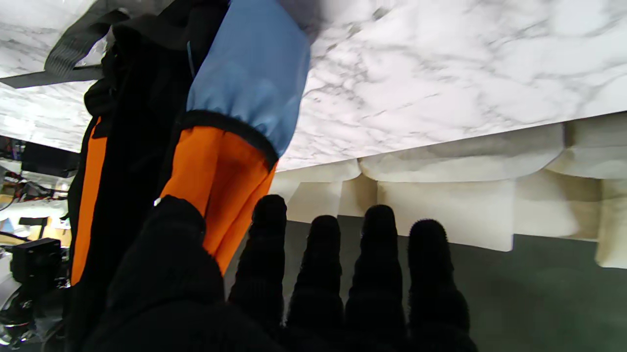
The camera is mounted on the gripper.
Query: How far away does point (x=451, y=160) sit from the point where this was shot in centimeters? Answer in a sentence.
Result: The range from the camera to point (x=451, y=160) is 61.5 centimetres.
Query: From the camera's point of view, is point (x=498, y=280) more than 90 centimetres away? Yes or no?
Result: No
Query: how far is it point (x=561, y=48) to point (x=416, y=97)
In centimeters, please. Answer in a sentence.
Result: The distance separating point (x=561, y=48) and point (x=416, y=97) is roughly 12.8 centimetres.
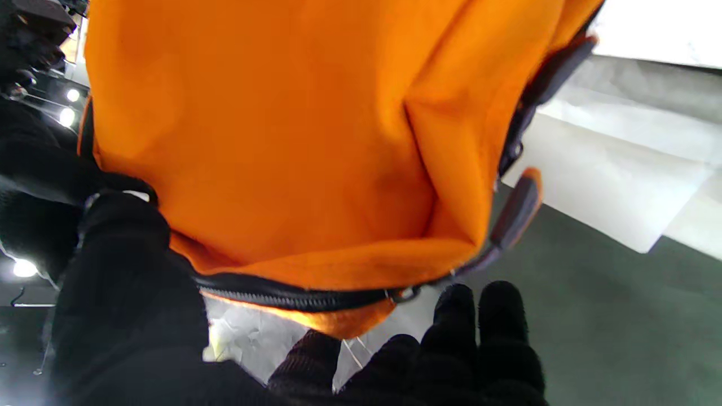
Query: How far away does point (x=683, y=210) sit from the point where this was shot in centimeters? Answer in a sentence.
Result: The range from the camera to point (x=683, y=210) is 43.5 centimetres.
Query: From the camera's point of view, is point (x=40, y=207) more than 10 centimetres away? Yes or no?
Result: Yes
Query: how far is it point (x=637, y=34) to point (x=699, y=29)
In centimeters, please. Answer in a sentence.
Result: The distance separating point (x=637, y=34) and point (x=699, y=29) is roughly 4.6 centimetres.
